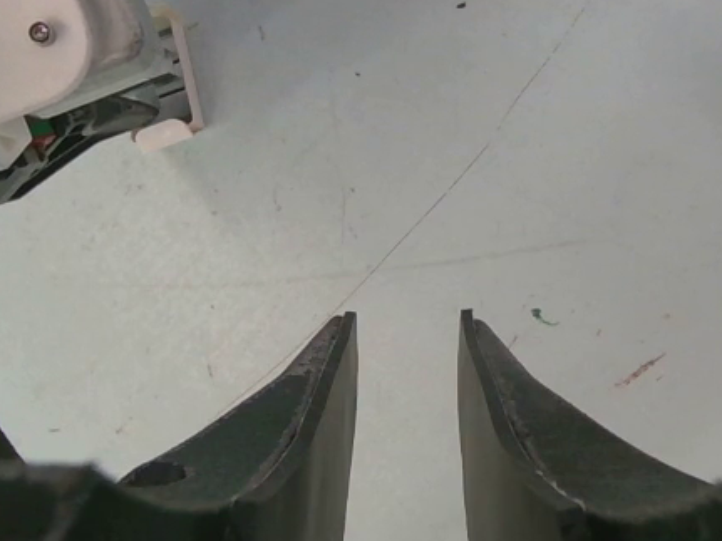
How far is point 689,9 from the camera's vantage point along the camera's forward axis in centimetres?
28.9

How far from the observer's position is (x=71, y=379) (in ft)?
1.25

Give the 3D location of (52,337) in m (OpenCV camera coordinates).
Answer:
(-0.158, 0.034, 0.385)

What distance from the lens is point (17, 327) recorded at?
0.39m

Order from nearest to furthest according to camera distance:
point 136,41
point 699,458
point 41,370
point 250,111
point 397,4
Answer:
1. point 136,41
2. point 699,458
3. point 397,4
4. point 250,111
5. point 41,370

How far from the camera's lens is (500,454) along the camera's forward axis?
82mm

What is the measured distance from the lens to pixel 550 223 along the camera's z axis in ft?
1.01

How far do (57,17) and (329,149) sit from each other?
0.17 meters

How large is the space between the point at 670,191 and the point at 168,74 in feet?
0.78

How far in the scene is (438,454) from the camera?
1.064 ft

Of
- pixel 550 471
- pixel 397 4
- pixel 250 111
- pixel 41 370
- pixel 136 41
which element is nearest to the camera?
pixel 550 471

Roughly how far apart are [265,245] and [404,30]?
119 millimetres

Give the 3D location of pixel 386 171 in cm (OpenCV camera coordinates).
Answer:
(1.2, -4.5, 33.0)

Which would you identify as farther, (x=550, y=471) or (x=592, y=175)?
(x=592, y=175)

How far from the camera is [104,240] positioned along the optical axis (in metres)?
0.38

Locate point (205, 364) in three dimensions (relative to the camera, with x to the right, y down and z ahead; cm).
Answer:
(-7.5, 4.5, 35.8)

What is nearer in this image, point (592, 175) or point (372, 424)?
point (592, 175)

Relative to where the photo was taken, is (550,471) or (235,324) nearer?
(550,471)

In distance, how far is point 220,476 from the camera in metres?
0.07

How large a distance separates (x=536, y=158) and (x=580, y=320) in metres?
0.07

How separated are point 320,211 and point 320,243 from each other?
1.5cm

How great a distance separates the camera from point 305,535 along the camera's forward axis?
0.08 m
